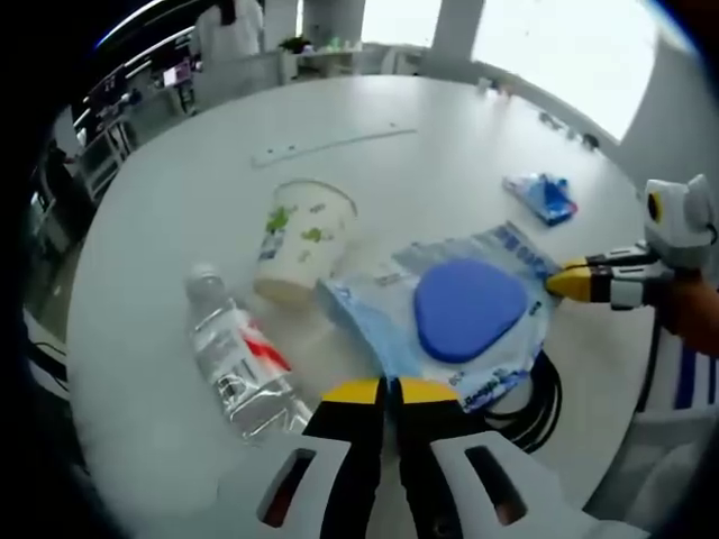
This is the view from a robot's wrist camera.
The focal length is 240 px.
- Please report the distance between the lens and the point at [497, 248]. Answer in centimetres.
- Around 21.4 cm
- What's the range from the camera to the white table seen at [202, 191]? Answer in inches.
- Around 9.8 in
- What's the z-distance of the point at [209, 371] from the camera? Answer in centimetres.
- Around 9.6 cm
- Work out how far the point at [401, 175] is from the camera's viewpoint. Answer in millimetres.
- Around 292 mm
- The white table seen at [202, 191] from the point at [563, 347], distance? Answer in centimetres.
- Around 48.1 cm
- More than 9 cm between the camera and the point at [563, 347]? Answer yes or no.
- Yes
